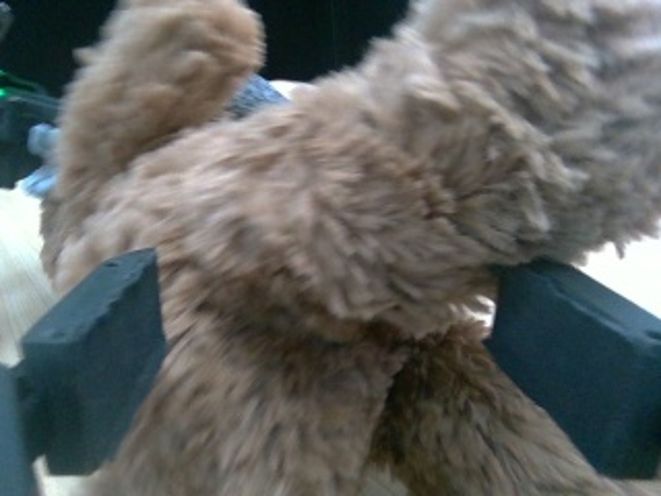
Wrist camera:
Estimate the true distance between pixel (647, 288) and pixel (455, 122).
Roughly 23.5 centimetres.
Estimate the true distance between pixel (589, 114) and pixel (102, 410).
Roughly 9.5 centimetres.
Estimate the true distance between pixel (544, 79) and pixel (496, 110).
Roughly 1.0 centimetres.
Give the depth of pixel (593, 98) relative to the camera.
Roughly 8.3 centimetres.
